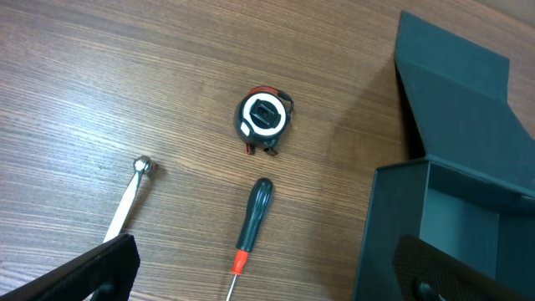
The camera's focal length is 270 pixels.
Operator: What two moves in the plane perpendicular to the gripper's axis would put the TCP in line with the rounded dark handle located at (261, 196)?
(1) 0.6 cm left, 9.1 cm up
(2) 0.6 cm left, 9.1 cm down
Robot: 2
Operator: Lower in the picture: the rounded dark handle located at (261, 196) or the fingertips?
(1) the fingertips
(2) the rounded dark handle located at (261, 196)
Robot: 1
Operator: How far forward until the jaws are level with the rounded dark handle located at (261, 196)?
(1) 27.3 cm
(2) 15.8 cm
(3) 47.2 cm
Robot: 2
